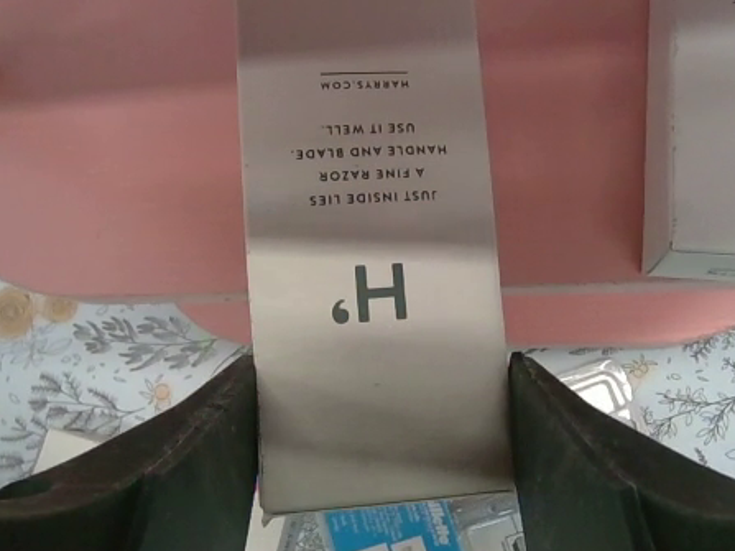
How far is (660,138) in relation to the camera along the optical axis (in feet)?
0.550

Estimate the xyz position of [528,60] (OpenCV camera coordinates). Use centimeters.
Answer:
(5.1, -6.8, 20.4)

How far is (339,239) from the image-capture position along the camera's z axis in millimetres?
144

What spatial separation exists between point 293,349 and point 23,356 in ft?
1.291

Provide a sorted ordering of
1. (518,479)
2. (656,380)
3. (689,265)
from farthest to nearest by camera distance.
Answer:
(656,380) → (689,265) → (518,479)

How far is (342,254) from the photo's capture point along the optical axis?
0.144m

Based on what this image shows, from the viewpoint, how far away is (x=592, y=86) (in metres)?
0.197

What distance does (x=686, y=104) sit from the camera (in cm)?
15.6

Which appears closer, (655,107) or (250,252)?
(250,252)

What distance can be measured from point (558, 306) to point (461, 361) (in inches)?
8.87

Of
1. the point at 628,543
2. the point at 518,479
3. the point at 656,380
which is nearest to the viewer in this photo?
the point at 628,543

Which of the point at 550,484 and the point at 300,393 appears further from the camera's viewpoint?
the point at 300,393

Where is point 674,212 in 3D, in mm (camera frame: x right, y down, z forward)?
(74, -15, 152)

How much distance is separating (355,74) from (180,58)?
11.4 cm

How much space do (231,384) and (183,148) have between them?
0.129 metres

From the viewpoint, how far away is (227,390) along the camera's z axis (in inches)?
4.77

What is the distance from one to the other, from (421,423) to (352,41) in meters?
0.088

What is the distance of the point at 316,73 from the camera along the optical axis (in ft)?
0.492

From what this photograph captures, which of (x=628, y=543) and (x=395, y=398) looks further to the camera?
(x=395, y=398)

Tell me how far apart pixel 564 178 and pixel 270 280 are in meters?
0.100

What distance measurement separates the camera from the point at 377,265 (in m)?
0.143

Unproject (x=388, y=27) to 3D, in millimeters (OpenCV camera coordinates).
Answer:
(5, -58, 151)

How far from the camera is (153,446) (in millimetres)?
94
